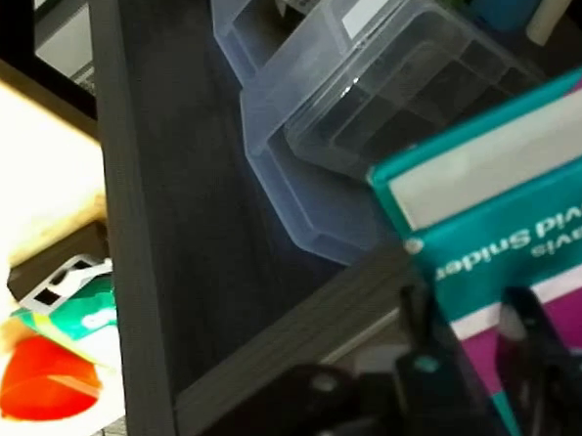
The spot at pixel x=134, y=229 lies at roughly 314 mm from the camera.
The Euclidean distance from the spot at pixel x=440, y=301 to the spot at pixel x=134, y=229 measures 185 mm.
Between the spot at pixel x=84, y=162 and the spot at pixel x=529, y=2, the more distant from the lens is the spot at pixel x=84, y=162.
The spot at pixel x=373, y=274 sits 218 mm from the camera.
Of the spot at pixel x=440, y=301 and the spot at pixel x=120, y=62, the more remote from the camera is the spot at pixel x=120, y=62.
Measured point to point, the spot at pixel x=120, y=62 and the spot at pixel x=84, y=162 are 448 mm apart.
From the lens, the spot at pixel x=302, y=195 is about 403 mm away.
